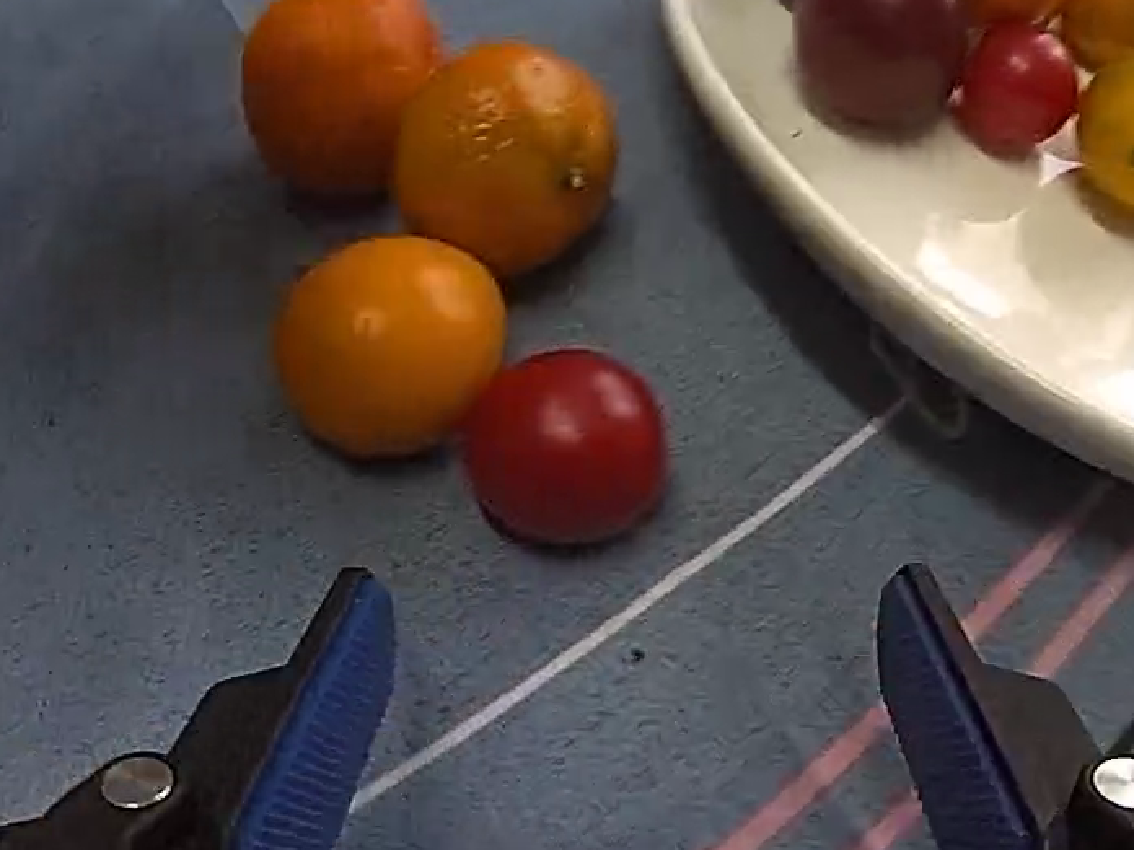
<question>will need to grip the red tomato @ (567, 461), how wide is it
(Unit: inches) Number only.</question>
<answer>1.2</answer>
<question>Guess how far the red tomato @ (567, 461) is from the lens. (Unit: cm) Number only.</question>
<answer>14.6</answer>
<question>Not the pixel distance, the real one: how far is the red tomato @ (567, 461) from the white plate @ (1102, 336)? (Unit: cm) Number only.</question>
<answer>11.7</answer>
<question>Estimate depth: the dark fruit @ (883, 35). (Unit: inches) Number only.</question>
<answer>7.9</answer>
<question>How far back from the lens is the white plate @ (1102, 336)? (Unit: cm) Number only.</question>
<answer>19.2</answer>
